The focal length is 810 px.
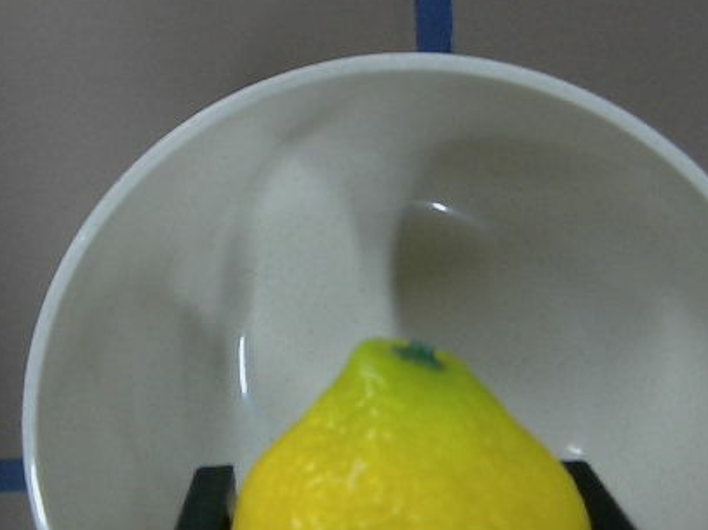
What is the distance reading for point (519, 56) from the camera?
21.1 centimetres

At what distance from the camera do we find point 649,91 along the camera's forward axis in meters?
0.211

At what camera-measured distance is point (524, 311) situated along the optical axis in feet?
0.726

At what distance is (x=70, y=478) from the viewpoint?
17.0cm

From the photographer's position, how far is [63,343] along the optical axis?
0.164m

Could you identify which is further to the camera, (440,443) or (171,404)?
(171,404)

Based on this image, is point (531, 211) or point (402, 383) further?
point (531, 211)

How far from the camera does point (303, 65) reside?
213mm

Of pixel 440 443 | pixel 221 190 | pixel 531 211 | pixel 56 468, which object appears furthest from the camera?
pixel 531 211

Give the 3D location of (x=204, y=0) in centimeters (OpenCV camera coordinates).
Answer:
(-4.0, -7.0, 21.1)

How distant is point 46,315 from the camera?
157 millimetres

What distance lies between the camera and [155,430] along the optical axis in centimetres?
19.6

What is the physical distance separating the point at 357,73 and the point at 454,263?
0.063 metres

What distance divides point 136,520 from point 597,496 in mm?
102

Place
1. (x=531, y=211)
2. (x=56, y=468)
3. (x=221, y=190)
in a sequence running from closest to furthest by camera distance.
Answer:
1. (x=56, y=468)
2. (x=221, y=190)
3. (x=531, y=211)

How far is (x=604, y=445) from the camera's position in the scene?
221 mm

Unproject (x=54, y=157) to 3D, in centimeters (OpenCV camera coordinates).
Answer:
(-8.2, -3.0, 21.8)

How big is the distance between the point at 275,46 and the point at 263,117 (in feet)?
0.121

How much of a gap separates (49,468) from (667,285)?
159 mm

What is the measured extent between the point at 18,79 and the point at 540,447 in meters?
0.168

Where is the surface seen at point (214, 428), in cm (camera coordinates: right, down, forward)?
(-3.6, 4.2, 20.9)

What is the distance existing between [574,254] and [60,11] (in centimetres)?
15.3

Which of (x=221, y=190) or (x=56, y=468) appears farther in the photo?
(x=221, y=190)
